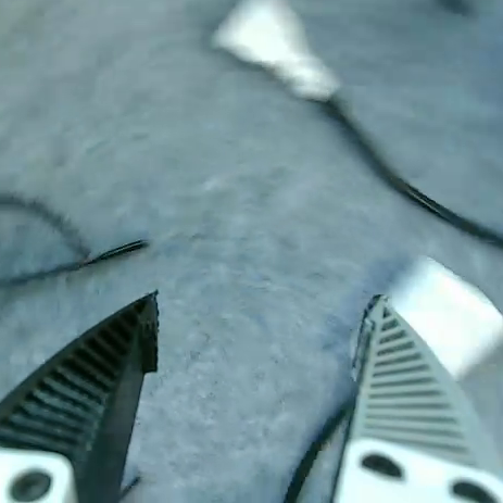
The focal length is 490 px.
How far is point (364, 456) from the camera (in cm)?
7.6
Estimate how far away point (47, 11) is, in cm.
23.0
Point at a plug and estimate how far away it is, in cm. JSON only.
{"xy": [271, 36], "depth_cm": 20.9}
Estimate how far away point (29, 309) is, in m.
0.24
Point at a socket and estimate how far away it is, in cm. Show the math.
Pixel: (450, 313)
Opposite edges: (409, 267), (487, 357)
Size in pixels = √((487 − 409)² + (357 − 267)²) = 119 px
Real size ≈ 4.5 cm
Depth = focal length × real size / size in pixels = 490 × 4.5 / 119 = 18.5 cm
